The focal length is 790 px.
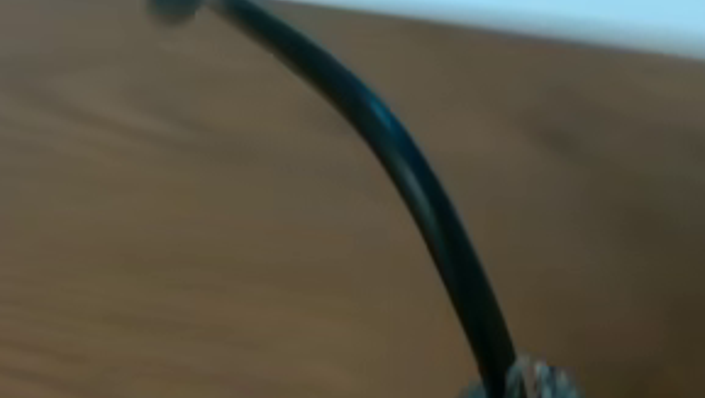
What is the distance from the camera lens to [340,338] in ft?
1.293

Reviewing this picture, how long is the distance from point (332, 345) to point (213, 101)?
0.180 m

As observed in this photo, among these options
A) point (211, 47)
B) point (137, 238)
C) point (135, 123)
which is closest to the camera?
point (137, 238)

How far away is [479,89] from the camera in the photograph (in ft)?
1.582

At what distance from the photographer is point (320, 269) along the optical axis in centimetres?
41.8

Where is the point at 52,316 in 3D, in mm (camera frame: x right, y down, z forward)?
(-142, 57, 419)

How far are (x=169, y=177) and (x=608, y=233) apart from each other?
9.60 inches

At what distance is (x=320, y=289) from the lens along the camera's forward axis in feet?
1.349

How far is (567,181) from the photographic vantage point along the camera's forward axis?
43.4 centimetres

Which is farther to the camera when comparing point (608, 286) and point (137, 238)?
point (137, 238)

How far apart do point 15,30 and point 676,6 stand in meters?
0.422

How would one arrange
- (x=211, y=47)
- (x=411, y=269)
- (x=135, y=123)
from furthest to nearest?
(x=211, y=47) > (x=135, y=123) > (x=411, y=269)

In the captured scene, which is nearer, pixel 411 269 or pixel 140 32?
pixel 411 269

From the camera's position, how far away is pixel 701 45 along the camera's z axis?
48.7 cm

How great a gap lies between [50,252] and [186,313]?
3.32 inches

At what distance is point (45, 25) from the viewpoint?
0.546 m

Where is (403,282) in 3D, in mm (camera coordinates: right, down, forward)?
(27, 42, 409)

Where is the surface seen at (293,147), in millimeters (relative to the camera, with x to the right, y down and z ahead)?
(-31, -30, 468)

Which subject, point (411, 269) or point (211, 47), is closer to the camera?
point (411, 269)

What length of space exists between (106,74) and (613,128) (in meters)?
0.310

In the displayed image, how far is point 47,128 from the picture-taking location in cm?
49.3

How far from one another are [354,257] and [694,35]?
26.8 centimetres

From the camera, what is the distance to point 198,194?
455mm
